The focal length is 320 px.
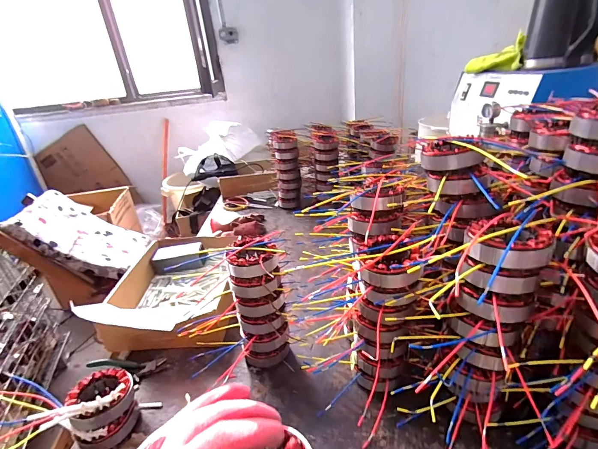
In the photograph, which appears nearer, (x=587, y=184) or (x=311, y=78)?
(x=587, y=184)

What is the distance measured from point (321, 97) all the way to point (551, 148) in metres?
1.784

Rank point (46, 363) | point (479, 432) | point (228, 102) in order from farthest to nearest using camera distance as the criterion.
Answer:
point (228, 102), point (46, 363), point (479, 432)

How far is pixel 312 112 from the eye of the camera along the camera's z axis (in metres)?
2.130

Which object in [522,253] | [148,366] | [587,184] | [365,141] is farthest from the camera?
[365,141]

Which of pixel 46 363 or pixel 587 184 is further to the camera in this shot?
pixel 46 363

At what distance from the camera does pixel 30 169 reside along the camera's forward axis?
1892 mm

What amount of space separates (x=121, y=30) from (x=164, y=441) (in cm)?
224.3

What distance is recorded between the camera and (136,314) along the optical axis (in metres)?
0.617

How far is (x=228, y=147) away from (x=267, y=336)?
123.2 centimetres

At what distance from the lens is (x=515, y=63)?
84.7cm

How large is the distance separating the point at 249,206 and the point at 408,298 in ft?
2.990

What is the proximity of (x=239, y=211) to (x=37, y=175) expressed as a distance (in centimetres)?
160.9

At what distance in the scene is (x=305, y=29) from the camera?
188.8 centimetres

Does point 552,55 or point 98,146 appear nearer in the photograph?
point 552,55

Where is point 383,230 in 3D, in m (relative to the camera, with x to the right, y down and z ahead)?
(0.139, 0.010, 0.526)

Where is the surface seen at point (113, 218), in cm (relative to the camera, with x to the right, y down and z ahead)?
(-90.9, -3.0, 156.4)

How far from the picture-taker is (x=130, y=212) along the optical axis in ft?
5.736

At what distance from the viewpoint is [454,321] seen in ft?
1.392

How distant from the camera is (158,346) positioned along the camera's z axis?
630 millimetres

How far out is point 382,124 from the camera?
1.206 metres

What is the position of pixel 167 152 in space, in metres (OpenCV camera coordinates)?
(-0.835, -0.459, 2.034)

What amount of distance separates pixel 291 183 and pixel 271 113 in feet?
3.527
